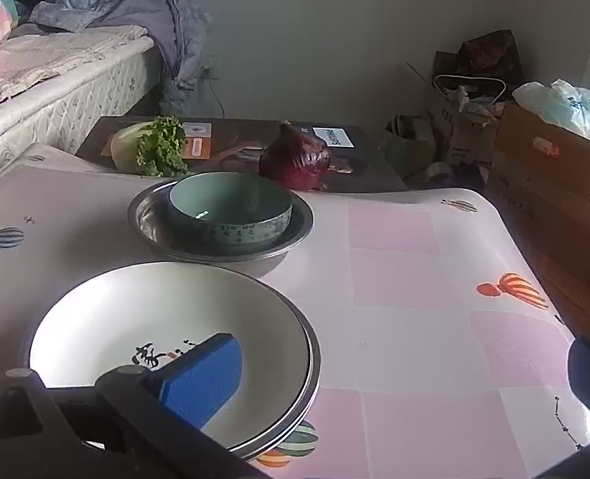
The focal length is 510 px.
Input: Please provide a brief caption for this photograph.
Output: Dishes and vegetables near a robotic gripper
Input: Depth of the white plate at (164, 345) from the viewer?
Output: about 35.6 centimetres
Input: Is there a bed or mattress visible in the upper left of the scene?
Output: Yes, it is.
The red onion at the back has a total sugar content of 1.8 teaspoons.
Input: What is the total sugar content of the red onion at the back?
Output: 1.8 teaspoons
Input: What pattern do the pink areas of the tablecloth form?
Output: Large squares or checks
